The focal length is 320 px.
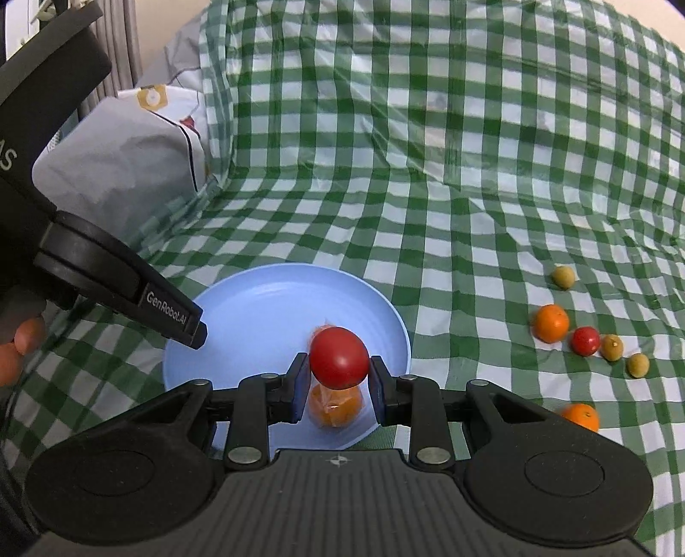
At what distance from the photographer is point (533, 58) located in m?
0.33

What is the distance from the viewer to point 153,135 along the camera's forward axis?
0.36 meters

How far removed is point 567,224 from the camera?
38.5cm

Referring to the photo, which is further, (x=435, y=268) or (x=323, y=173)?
(x=323, y=173)

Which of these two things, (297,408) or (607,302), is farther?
(607,302)

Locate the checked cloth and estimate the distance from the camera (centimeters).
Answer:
[428, 214], 41.6 centimeters

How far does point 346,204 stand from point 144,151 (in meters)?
0.30

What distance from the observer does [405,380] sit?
0.10 meters

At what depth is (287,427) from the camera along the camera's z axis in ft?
0.68

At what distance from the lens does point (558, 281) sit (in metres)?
0.31

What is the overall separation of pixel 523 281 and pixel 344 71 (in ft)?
1.32

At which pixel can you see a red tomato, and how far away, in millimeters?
[338,358], 135 millimeters

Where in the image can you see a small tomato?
(585,341)

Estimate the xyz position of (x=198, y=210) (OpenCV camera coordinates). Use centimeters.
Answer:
(-21.4, -11.5, 44.1)

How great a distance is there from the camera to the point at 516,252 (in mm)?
356

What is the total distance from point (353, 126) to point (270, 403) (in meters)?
0.47

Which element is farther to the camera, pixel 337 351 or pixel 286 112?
pixel 286 112

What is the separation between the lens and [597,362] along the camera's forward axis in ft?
0.77

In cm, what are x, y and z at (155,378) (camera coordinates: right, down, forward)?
(-15.9, 7.8, 23.4)

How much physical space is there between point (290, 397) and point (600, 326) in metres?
0.34
